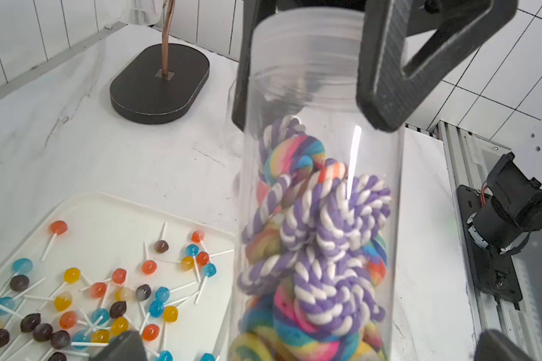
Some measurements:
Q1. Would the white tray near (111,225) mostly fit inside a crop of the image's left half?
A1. yes

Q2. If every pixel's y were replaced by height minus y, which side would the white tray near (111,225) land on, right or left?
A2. left

